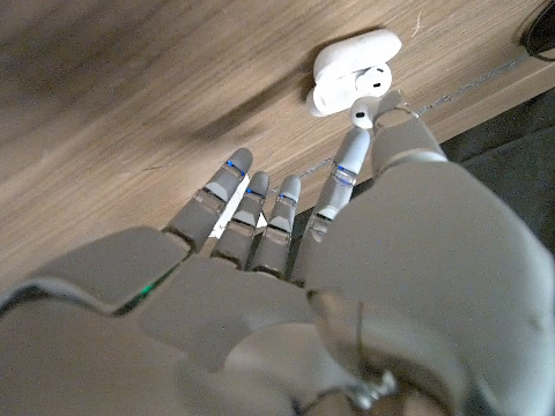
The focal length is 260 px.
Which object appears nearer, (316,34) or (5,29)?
(5,29)

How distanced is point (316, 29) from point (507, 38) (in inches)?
8.88

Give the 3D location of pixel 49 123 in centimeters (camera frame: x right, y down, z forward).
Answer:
(-10.6, -3.6, 12.5)

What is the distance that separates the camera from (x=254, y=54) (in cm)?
13.8

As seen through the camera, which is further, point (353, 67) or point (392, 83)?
point (392, 83)

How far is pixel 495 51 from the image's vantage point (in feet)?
0.823

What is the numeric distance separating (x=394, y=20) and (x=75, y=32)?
16.2cm

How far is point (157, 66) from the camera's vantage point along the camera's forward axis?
121 mm

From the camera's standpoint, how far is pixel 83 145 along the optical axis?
0.146 m

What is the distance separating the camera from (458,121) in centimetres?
44.8

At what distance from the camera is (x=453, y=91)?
12.04 inches

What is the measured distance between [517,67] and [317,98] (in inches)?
12.82

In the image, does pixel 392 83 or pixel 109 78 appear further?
pixel 392 83

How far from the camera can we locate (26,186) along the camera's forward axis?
15.7 cm

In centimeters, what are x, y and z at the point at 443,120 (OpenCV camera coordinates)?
(26.1, -12.6, 39.9)

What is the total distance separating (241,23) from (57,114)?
0.093 metres

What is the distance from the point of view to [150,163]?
0.611 ft
